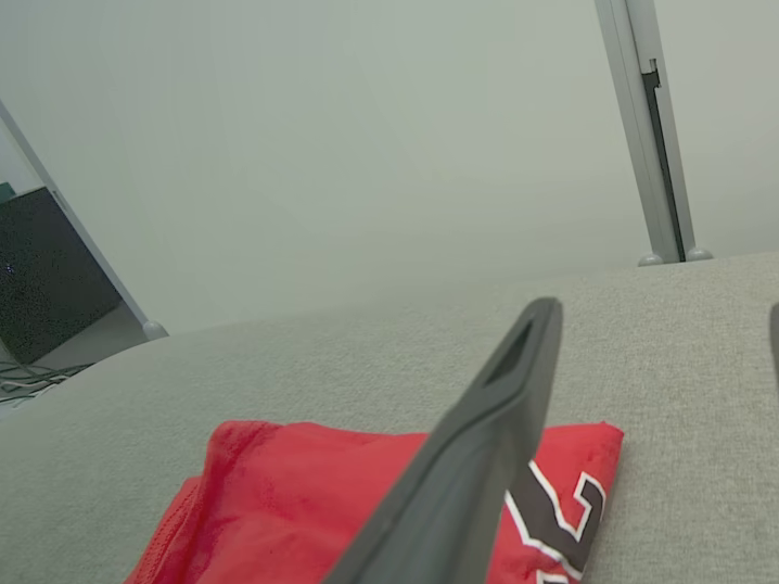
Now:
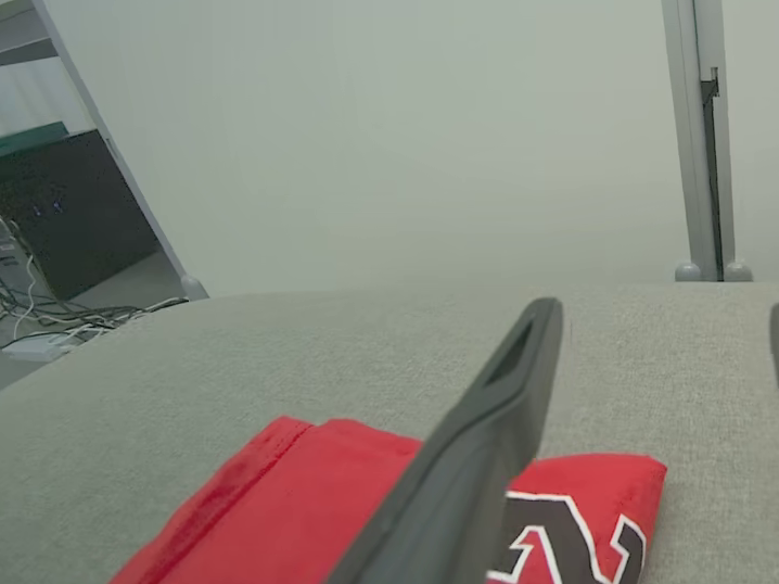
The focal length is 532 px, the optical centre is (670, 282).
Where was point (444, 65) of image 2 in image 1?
[386, 82]
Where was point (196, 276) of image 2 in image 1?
[158, 320]
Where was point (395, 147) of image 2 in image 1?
[346, 168]
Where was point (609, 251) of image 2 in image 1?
[570, 251]
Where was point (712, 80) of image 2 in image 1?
[652, 72]
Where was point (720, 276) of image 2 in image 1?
[682, 261]
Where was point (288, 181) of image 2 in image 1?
[241, 214]
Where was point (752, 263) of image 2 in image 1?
[711, 246]
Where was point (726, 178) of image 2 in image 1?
[677, 167]
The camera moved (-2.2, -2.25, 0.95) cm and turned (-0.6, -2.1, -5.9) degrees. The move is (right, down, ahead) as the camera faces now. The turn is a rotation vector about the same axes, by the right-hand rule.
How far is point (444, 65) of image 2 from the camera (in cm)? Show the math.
In image 1: (386, 82)
Lens distortion: small
With the camera's turn undone = (386, 82) rotated by (0.6, 2.1, 5.9) degrees = (431, 52)
Disparity in x = 431 - 444 = -13 px
Pixels from centre = 431 - 670 = -239 px
Depth = (focal length · move right - pixels from centre · move ahead) / disparity = (532 · (-2.2) - (-239) · 0.95) / (-13) = (-1170.4 - (-227.05)) / (-13) = -943.35 / (-13) = 72.6 cm
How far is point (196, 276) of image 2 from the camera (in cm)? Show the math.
In image 1: (158, 320)
Lens distortion: too large to triangulate
Depth by eye ≈ 101.0 cm
